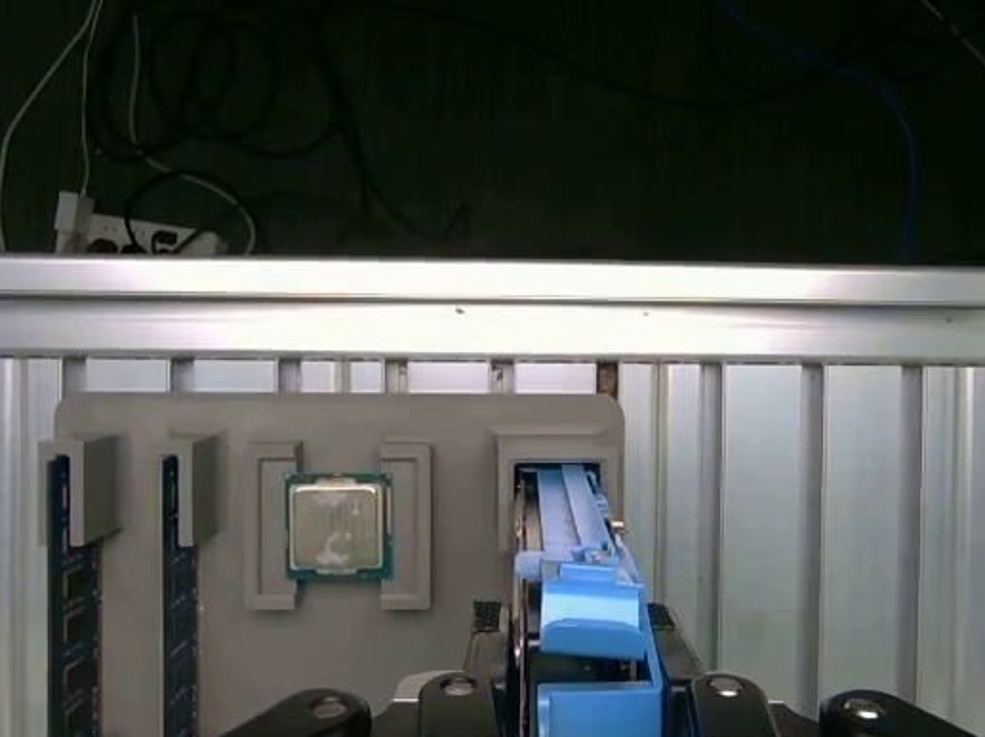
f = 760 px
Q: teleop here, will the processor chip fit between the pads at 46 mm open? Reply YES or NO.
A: YES.
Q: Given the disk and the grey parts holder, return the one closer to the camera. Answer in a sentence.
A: Between the disk and the grey parts holder, the one that comes first in depth is the disk.
